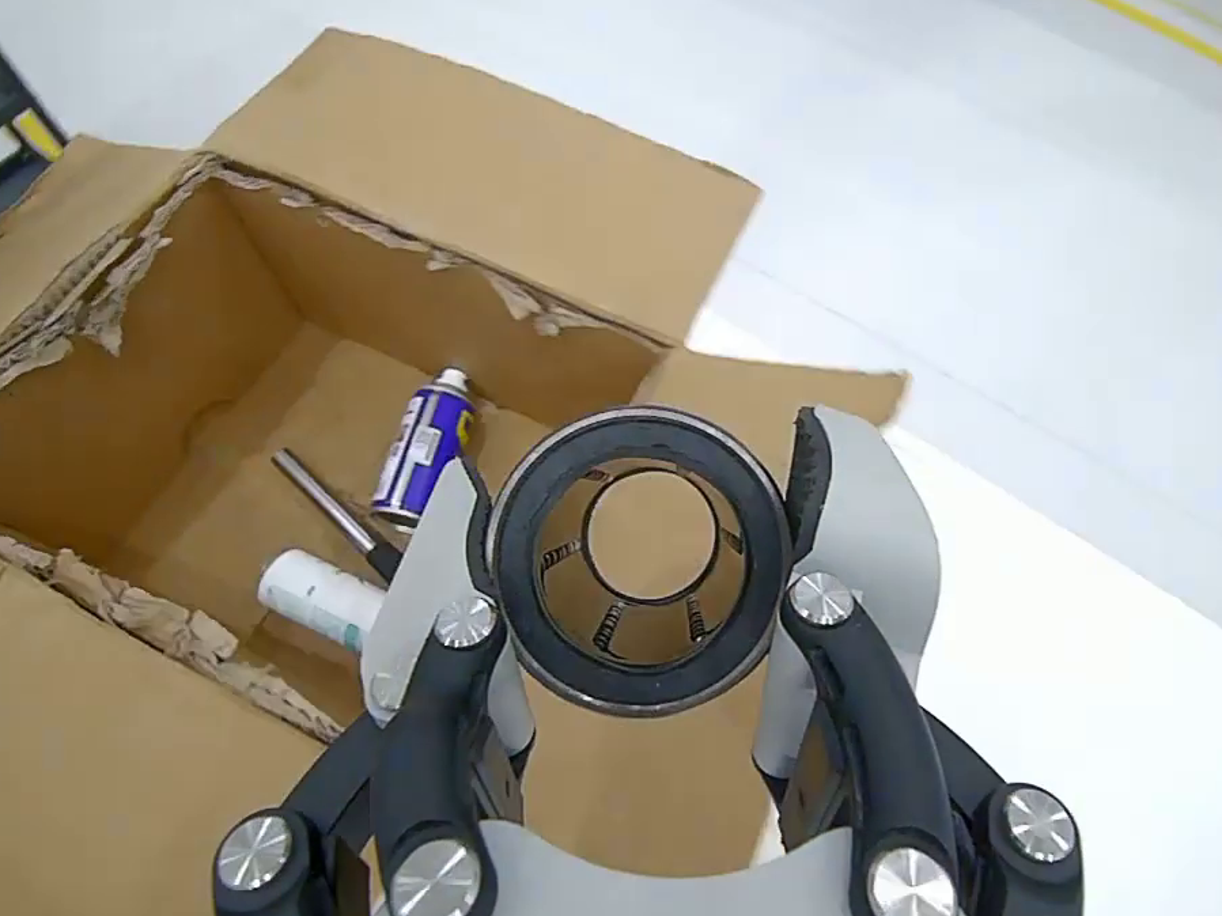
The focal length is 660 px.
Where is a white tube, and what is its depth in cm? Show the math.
Location: (318, 593)
Edges: (303, 627), (333, 566)
Apparent span = sqrt((333 - 303)**2 + (627 - 566)**2) = 68 px
True span ~ 3.7 cm
Distance from the camera = focal length * true span / apparent span = 660 * 3.7 / 68 = 35.9 cm
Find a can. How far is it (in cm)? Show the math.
Location: (426, 441)
Edges: (397, 522), (457, 368)
Apparent span = sqrt((457 - 397)**2 + (522 - 368)**2) = 165 px
True span ~ 11.1 cm
Distance from the camera = focal length * true span / apparent span = 660 * 11.1 / 165 = 44.4 cm
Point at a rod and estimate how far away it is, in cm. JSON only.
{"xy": [322, 502], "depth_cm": 42.8}
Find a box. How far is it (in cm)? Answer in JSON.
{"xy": [71, 700], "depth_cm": 24.9}
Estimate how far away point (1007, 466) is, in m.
1.316
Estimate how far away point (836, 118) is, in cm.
172.0
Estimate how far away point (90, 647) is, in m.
0.257
